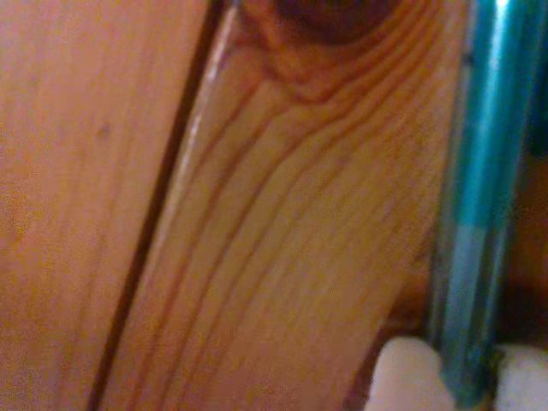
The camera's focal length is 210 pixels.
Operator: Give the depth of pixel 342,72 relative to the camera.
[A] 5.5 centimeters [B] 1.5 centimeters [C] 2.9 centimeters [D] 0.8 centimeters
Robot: A
